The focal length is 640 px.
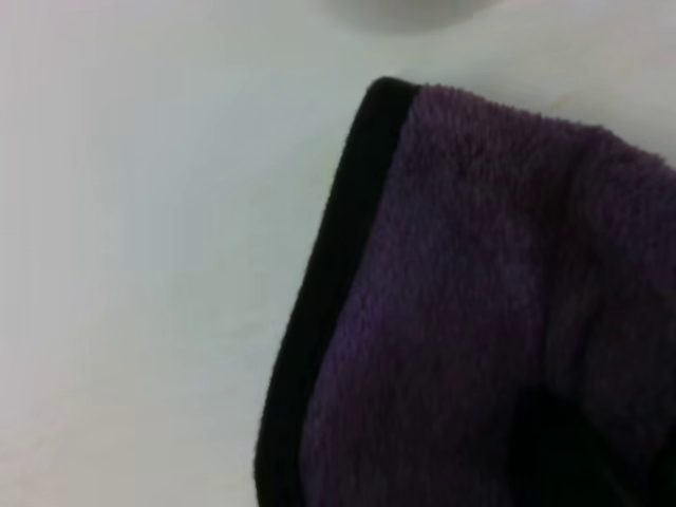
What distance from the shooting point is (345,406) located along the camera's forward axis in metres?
0.124

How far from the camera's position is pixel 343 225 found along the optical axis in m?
0.123

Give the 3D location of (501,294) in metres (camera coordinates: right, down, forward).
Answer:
(0.031, 0.007, 0.120)

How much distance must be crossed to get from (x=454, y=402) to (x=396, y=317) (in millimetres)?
19

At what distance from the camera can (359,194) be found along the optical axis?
0.403 ft

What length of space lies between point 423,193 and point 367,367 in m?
0.035

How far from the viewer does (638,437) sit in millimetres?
116

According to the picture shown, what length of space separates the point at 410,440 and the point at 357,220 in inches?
1.74

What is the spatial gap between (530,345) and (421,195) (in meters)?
0.034

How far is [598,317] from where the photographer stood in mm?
118

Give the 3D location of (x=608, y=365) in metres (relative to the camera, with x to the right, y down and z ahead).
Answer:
(0.049, 0.019, 0.115)

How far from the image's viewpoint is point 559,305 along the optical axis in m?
0.120

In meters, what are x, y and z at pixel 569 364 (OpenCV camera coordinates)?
(0.043, 0.019, 0.118)

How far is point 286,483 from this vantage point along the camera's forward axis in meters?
0.124

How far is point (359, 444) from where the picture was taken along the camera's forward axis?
0.125 m

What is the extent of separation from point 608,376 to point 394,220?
0.047 meters

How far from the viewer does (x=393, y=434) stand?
0.125 meters

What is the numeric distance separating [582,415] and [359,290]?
44 millimetres
